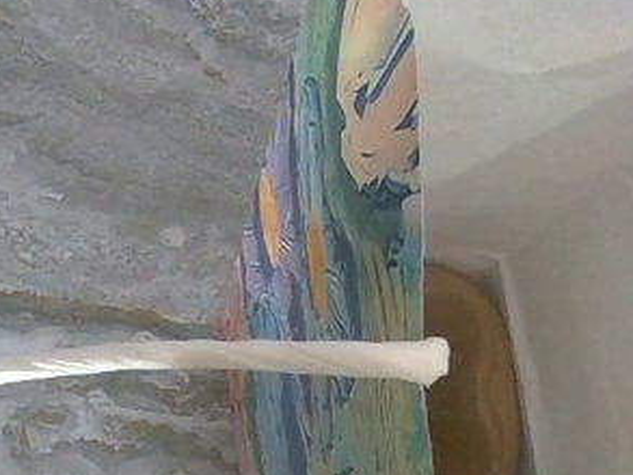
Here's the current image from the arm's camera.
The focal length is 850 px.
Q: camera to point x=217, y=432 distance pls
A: 355 mm
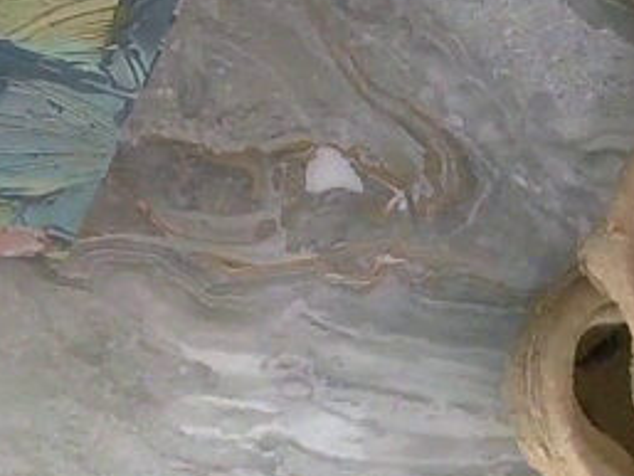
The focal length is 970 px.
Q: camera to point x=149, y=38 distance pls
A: 160 mm
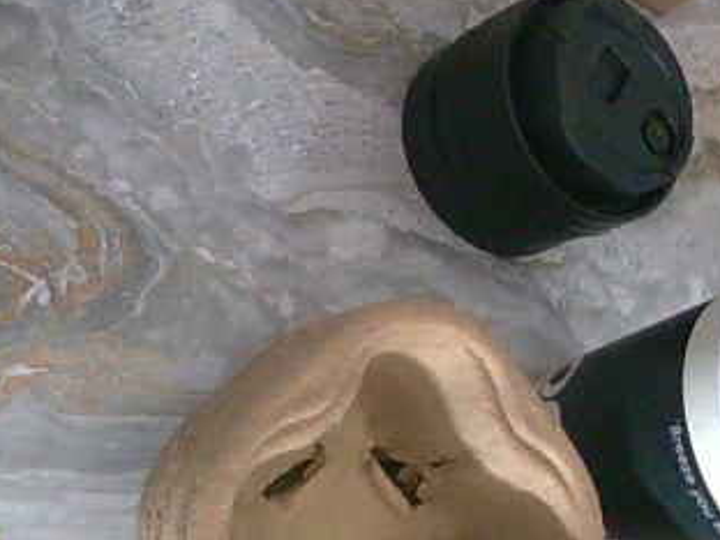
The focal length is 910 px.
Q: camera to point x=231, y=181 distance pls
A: 304 mm
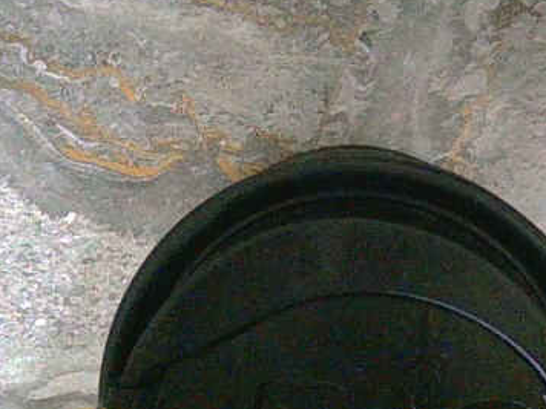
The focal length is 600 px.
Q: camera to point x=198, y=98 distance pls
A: 165 mm
